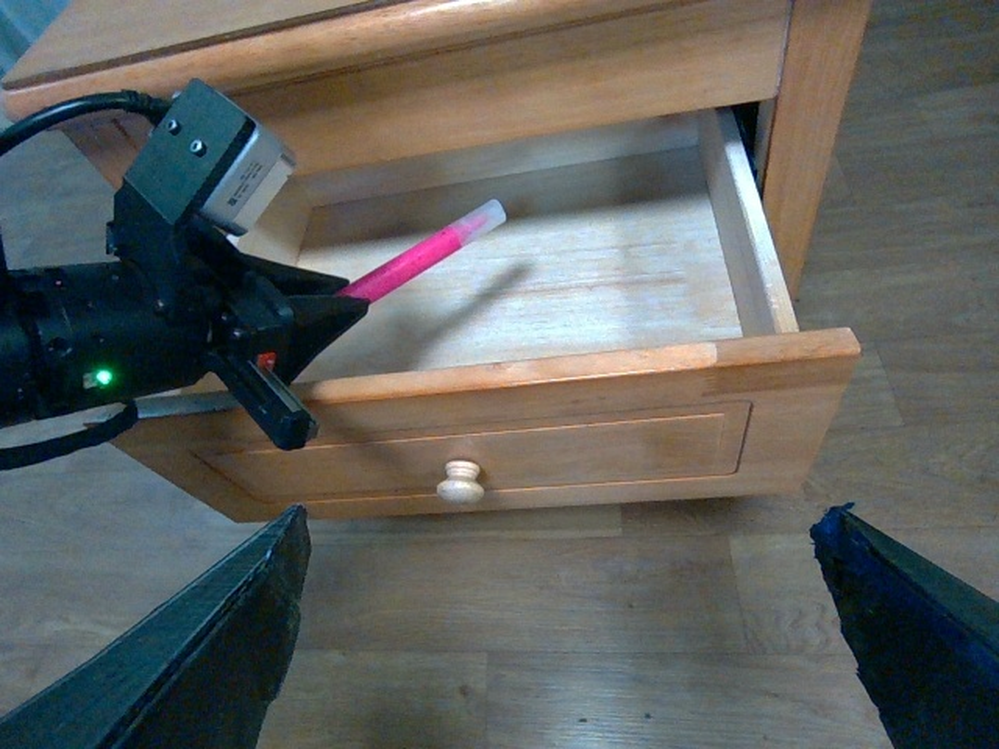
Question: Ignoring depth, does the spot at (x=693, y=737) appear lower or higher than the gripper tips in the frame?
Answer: In the frame, the spot at (x=693, y=737) appears lower than the gripper tips.

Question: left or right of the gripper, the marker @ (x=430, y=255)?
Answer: I'd say left.

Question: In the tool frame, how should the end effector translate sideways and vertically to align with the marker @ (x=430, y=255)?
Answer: It's 0.050 m left and 0.049 m down in the gripper's frame.

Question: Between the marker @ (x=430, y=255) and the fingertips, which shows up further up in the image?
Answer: The marker @ (x=430, y=255) is further up in the image.

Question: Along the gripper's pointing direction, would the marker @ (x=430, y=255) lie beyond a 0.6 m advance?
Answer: no

